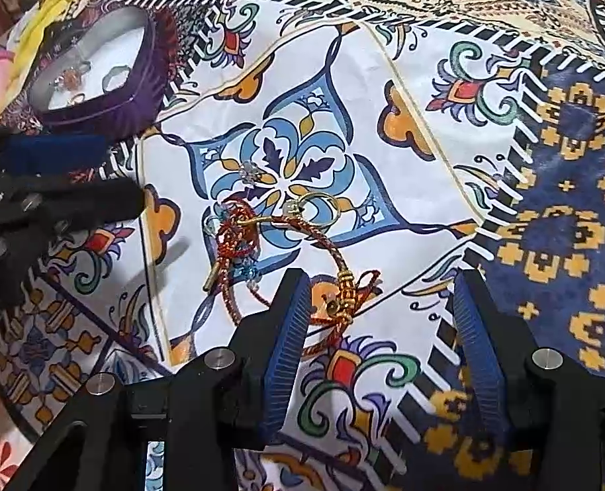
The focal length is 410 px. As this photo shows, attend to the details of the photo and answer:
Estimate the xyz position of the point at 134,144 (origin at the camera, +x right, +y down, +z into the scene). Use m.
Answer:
(-0.100, -0.054, 0.220)

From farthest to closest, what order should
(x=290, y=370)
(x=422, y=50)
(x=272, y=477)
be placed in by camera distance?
1. (x=422, y=50)
2. (x=272, y=477)
3. (x=290, y=370)

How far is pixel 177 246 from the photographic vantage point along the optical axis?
18.6cm

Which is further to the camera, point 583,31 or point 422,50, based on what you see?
point 583,31

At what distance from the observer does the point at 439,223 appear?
16.6 cm

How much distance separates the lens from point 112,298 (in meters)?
0.18

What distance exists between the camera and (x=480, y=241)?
14.3cm

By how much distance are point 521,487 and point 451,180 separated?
131 mm

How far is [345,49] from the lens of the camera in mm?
187

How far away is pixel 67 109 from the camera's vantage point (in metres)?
0.20

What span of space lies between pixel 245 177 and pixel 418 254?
0.09 meters

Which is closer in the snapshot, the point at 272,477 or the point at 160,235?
the point at 272,477

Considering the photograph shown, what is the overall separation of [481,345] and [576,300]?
49 mm

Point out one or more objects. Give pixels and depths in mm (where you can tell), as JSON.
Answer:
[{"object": "gold ring", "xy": [325, 207]}, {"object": "purple heart-shaped jewelry box", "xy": [153, 68], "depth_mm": 217}]

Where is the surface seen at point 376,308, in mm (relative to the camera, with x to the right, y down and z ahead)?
(28, 25, 157)

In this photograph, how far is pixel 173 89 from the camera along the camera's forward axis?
0.23 metres

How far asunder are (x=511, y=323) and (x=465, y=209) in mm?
87

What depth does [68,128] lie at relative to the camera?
213 millimetres
